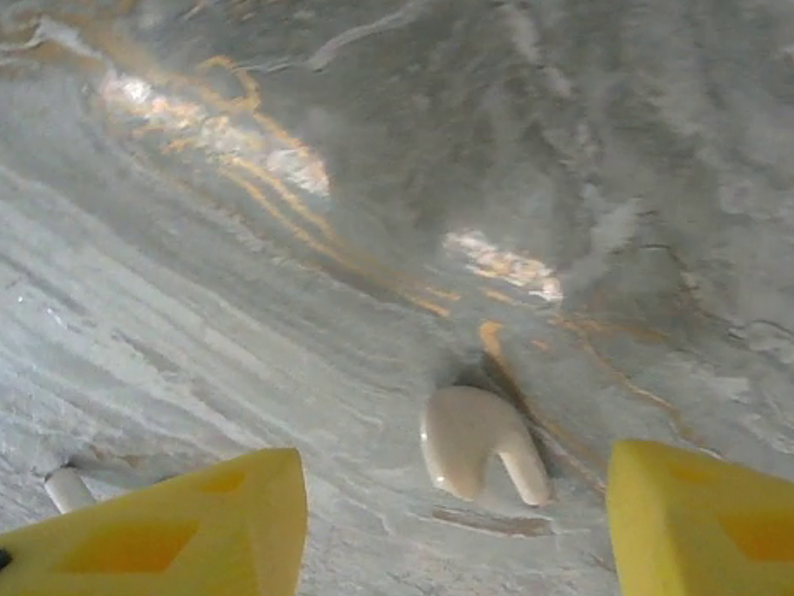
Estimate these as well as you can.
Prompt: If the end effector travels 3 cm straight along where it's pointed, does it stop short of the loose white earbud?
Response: No

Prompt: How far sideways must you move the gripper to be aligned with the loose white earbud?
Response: Right by 0.4 cm

